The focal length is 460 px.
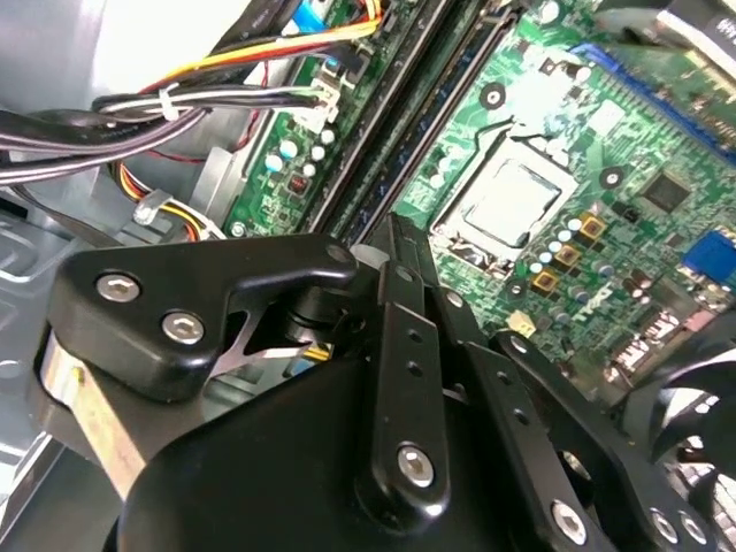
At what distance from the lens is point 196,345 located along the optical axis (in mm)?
71

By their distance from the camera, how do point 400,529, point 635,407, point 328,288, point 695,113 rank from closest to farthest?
point 400,529 < point 328,288 < point 695,113 < point 635,407

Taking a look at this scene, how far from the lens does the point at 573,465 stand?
10.2 centimetres

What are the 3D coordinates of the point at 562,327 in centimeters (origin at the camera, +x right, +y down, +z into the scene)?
(11.8, 3.3, 27.2)

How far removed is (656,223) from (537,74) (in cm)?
10.6

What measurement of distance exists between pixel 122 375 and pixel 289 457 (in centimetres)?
2.9

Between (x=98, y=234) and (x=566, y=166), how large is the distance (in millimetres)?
206

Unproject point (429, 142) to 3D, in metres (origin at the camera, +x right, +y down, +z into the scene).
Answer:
(0.029, -0.060, 0.210)

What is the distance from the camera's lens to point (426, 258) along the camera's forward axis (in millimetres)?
148

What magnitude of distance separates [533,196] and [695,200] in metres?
0.087

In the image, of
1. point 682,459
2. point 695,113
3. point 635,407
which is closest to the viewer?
point 695,113

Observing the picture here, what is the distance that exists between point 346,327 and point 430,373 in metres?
0.032

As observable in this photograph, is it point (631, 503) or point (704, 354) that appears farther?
point (704, 354)

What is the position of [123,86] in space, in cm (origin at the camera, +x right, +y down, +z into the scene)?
(-11.7, -9.0, 21.8)

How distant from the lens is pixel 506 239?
236mm

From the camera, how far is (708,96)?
0.152m

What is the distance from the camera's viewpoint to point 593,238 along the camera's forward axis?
0.239 meters

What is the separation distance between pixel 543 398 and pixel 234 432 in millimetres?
78

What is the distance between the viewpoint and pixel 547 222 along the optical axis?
233mm

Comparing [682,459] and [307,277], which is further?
[682,459]

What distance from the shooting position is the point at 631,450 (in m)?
0.100

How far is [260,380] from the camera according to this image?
30.3cm

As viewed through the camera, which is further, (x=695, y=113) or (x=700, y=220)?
(x=700, y=220)
